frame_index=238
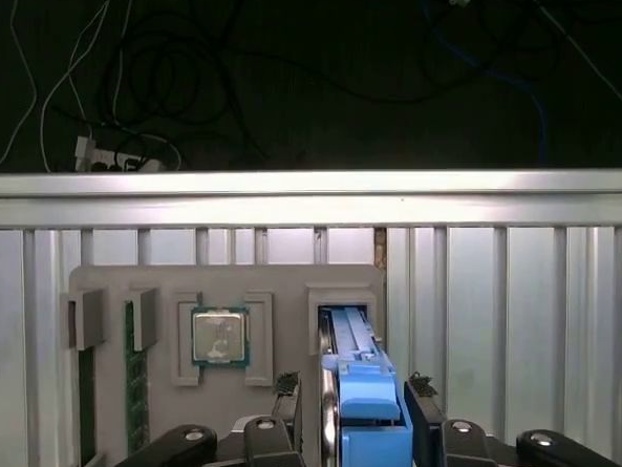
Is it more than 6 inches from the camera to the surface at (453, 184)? yes
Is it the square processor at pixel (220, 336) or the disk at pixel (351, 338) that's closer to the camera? the disk
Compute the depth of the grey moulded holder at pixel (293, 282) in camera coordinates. 10.6 inches
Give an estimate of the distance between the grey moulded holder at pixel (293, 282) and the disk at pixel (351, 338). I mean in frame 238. 3.8 inches
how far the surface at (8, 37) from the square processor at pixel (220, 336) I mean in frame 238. 51.6 inches
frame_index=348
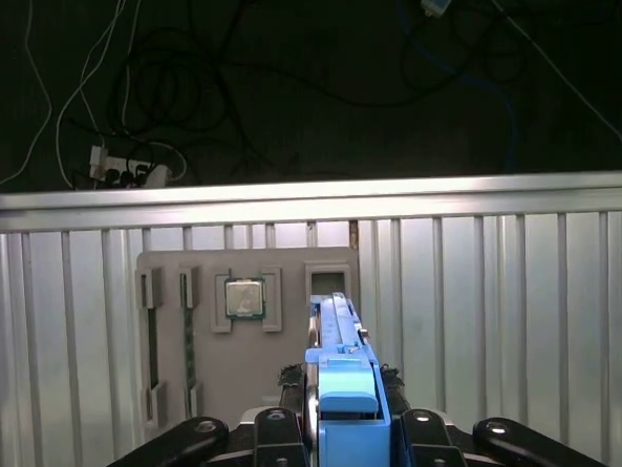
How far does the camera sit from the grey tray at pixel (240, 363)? 15.5 inches
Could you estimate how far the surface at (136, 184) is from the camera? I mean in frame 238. 10.9 inches
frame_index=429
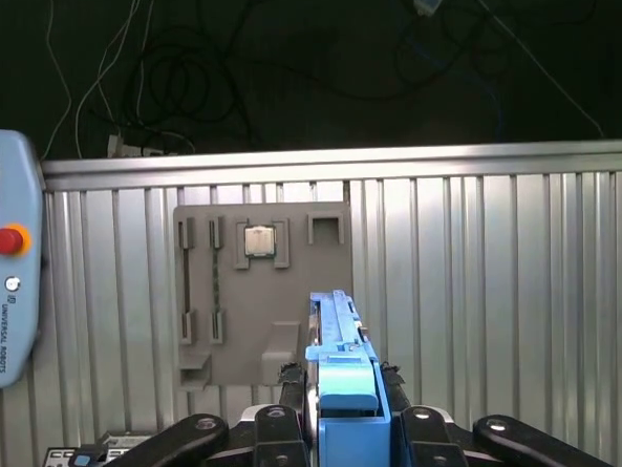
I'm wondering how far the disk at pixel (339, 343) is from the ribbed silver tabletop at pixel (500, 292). 15.9 inches
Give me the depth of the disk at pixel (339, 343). 6.2 inches
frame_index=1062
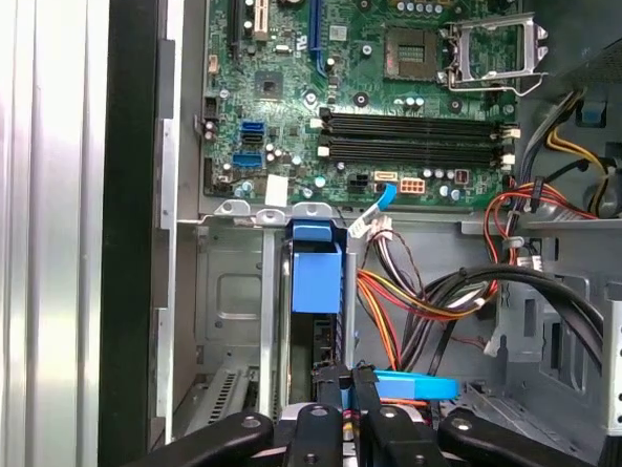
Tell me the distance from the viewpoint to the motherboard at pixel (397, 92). 12.7 inches
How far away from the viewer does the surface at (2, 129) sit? 12.8 inches
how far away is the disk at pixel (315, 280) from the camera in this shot 7.1 inches
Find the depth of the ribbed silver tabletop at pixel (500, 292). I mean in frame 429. 19.5 inches
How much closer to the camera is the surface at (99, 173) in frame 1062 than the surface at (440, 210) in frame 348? 2.6 inches
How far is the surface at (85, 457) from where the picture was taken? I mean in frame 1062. 13.0 inches
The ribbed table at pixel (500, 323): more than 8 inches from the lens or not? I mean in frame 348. yes
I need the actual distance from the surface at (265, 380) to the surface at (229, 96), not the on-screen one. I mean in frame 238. 38.4 inches
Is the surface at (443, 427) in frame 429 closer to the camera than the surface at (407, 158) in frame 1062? yes
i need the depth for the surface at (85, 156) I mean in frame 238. 42.7 inches
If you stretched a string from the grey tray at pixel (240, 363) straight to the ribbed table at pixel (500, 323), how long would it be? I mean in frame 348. 9.9 inches
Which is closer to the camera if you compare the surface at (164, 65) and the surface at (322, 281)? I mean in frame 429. the surface at (322, 281)
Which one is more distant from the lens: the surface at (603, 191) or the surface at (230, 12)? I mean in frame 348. the surface at (230, 12)
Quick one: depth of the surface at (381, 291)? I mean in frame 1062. 10.5 inches
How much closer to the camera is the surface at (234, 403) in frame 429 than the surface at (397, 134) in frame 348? 27.8 inches
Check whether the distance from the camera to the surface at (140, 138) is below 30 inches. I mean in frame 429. no
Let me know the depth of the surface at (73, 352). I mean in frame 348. 15.9 inches
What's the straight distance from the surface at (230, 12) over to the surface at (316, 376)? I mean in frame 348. 50.7 inches
